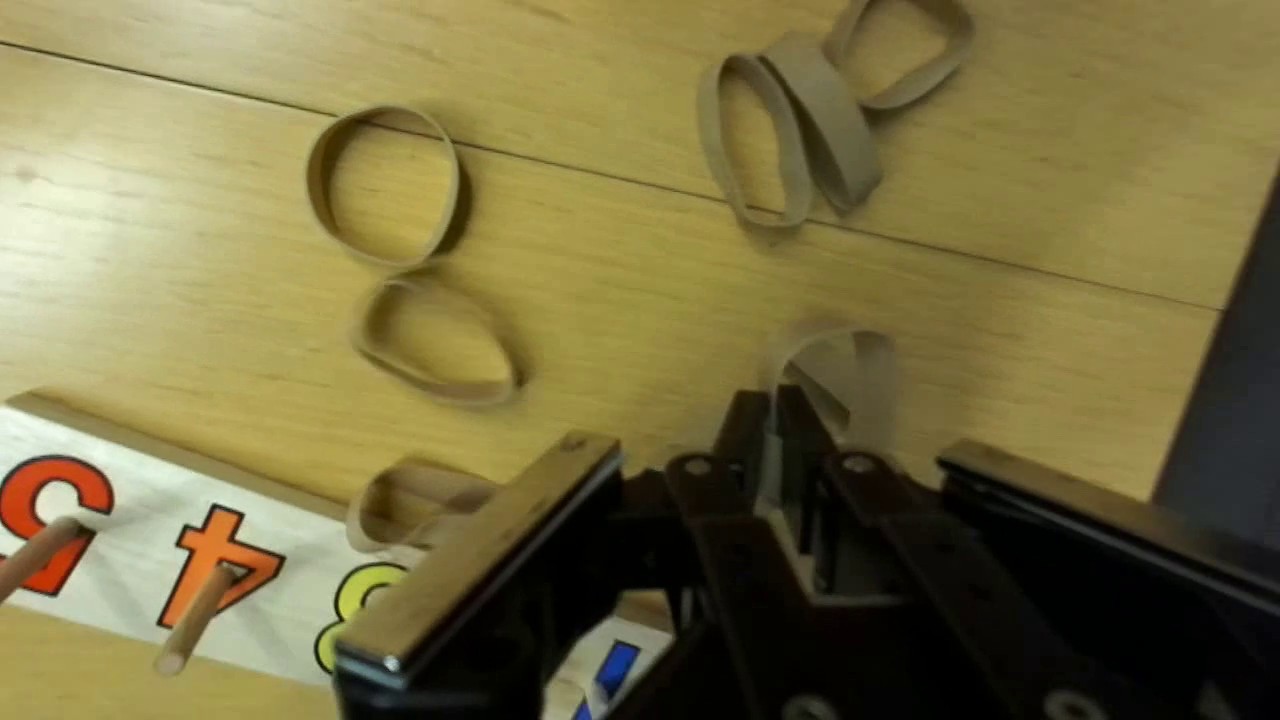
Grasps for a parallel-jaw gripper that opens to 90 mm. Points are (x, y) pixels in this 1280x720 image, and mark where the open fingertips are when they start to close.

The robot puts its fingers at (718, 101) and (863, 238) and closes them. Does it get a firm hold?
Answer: No

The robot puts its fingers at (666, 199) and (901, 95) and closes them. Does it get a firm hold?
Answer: Yes

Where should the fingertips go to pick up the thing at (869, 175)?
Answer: [[690, 178], [865, 91]]

